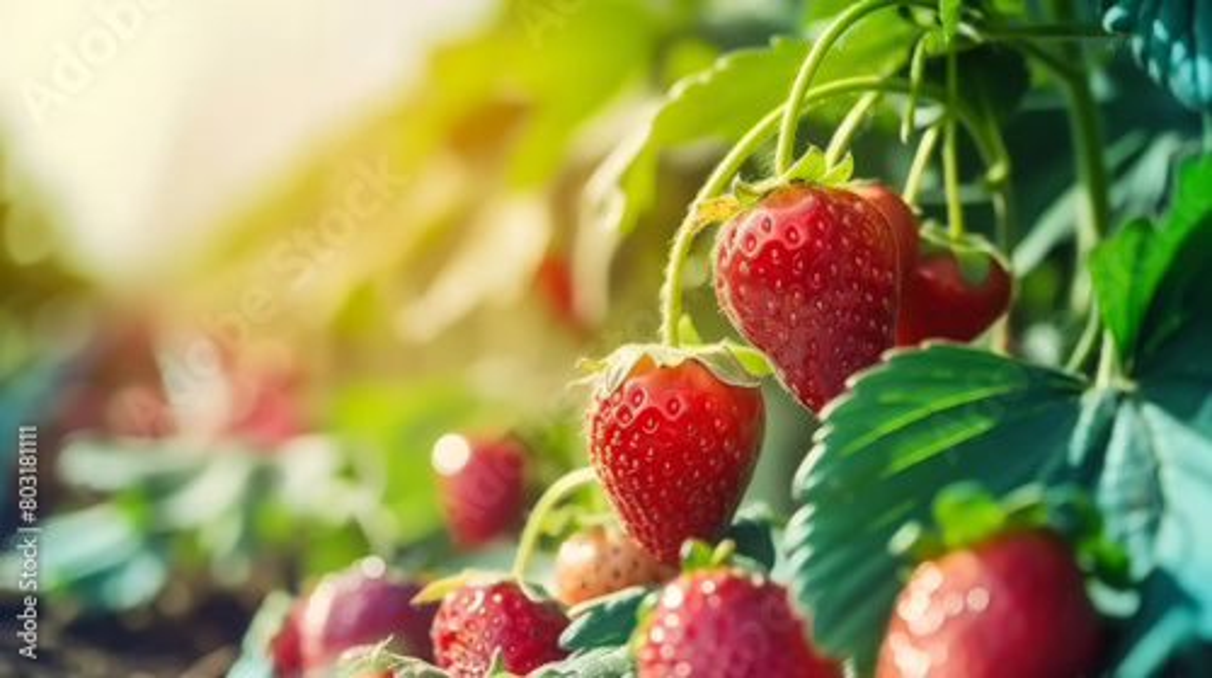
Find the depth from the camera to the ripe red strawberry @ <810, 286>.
Looks like 0.423 m.

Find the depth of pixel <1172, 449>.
Looks like 0.394 m.

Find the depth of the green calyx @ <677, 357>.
Looks like 0.442 m.

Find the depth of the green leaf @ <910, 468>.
Looks like 0.392 m.

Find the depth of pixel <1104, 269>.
Looks like 0.411 m.

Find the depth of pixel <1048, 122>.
Looks like 0.621 m.

